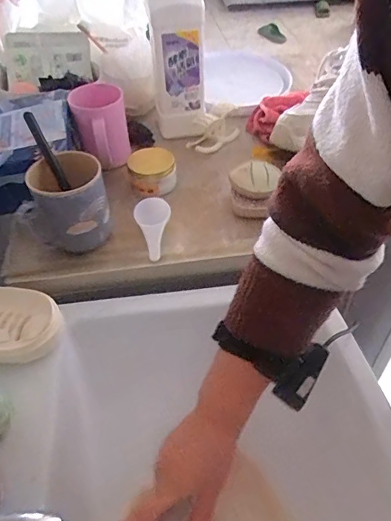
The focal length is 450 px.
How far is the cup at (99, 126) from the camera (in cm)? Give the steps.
Edges: (89, 83), (114, 169)
Actual size ≈ 13.6 cm
Apparent size = √((114 - 89)² + (169 - 83)²) = 90 px
Distance = focal length · actual size / apparent size = 450 · 13.6 / 90 = 68.0 cm
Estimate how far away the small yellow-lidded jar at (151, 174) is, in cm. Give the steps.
Edges: (152, 146), (152, 196)
Actual size ≈ 7.5 cm
Apparent size = 196 - 146 = 50 px
Distance = focal length · actual size / apparent size = 450 · 7.5 / 50 = 67.5 cm
